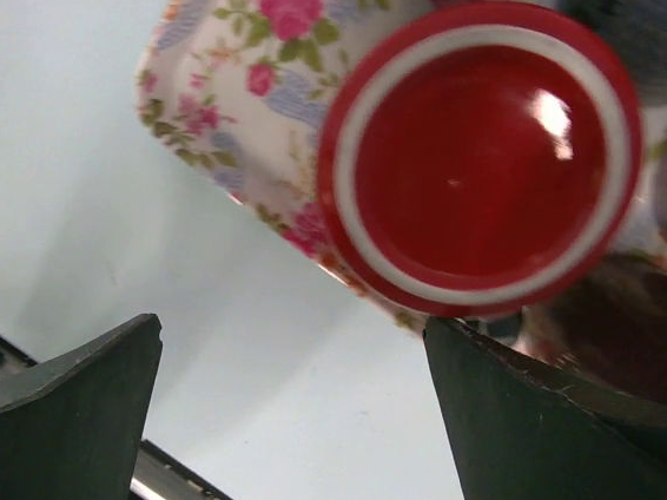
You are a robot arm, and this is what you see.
The approach-axis offset between the TCP and the floral tray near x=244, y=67 is 11.3 cm.
The TCP must translate sideways to align with the floral tray, by 2.1 cm left.
